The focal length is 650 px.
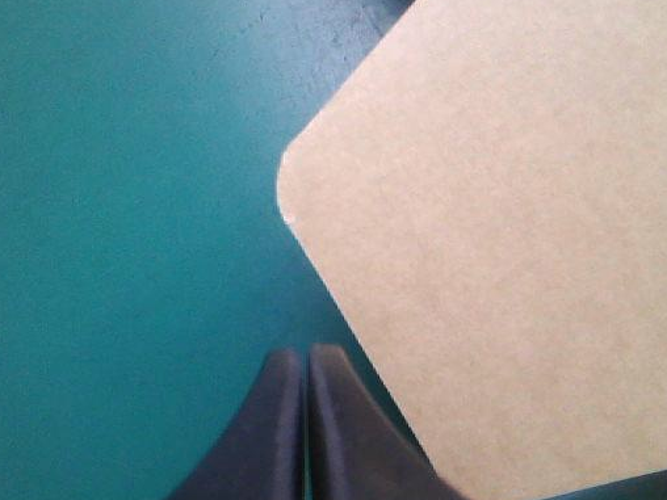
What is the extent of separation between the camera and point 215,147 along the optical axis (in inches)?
10.70

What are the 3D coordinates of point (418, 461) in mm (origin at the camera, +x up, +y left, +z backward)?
(-26, -10, -81)

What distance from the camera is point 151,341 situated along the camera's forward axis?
10.59 inches

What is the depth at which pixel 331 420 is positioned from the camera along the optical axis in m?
0.09

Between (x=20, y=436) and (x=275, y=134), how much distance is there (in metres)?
0.17

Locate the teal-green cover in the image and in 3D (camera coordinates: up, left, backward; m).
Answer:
[53, 206], at (0.019, 0.123, -0.280)

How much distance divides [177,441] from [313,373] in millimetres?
180

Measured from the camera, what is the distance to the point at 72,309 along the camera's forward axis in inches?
10.83

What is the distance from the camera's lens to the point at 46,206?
28.1 centimetres

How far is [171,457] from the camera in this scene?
0.26 meters

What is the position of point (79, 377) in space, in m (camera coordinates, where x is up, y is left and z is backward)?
(-0.054, 0.107, -0.272)

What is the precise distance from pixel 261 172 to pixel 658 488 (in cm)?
18.7

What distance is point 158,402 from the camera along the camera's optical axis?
0.27m

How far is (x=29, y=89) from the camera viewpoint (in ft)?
0.94
